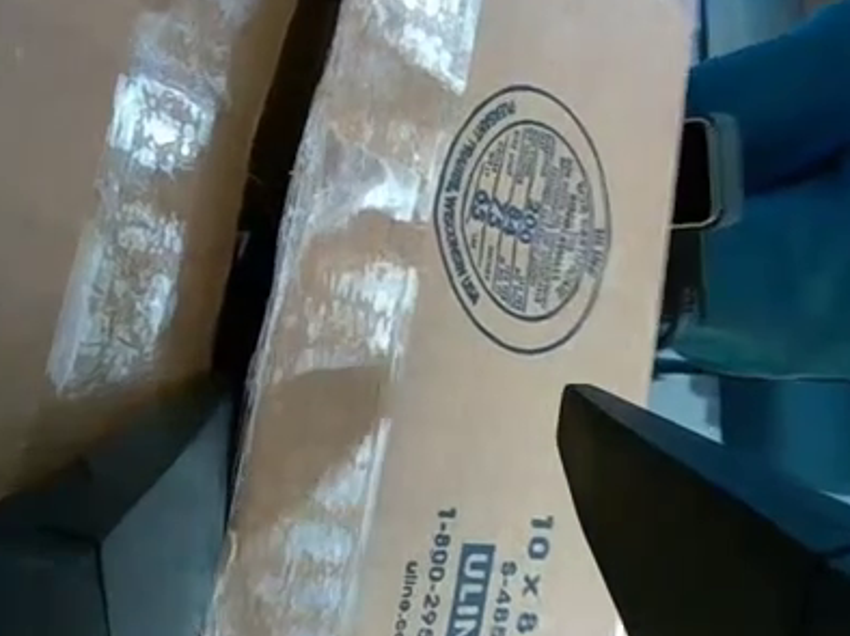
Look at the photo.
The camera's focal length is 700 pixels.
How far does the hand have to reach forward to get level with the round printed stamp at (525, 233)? 4.4 centimetres
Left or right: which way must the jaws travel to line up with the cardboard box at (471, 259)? right
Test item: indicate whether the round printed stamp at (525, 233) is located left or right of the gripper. right
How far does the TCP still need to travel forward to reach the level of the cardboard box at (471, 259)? 3.2 centimetres
